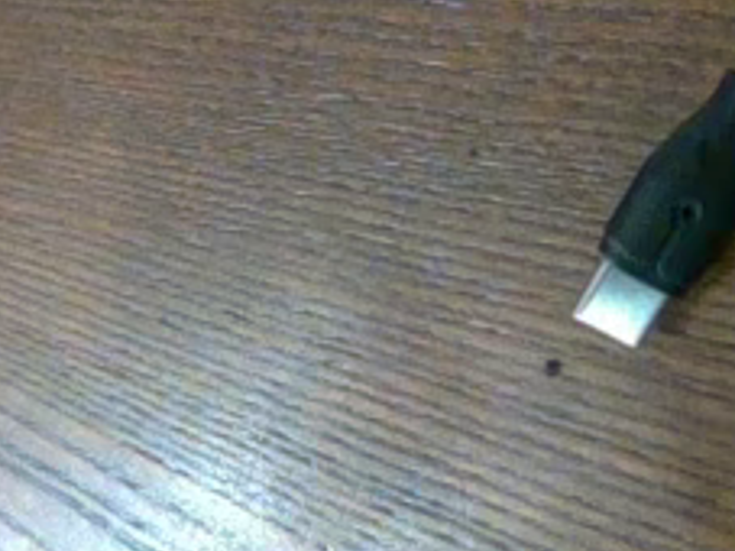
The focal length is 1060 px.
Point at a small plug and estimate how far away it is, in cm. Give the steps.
Pixel: (678, 215)
Opposite edges: (636, 182), (727, 239)
Apparent span = √((727 − 636)² + (239 − 182)²) = 107 px
Physical span ≈ 1.0 cm
Depth = focal length × physical span / apparent span = 1060 × 1.0 / 107 = 9.9 cm
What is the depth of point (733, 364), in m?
0.11
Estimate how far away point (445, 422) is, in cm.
13.1
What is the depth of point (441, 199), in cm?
12.6
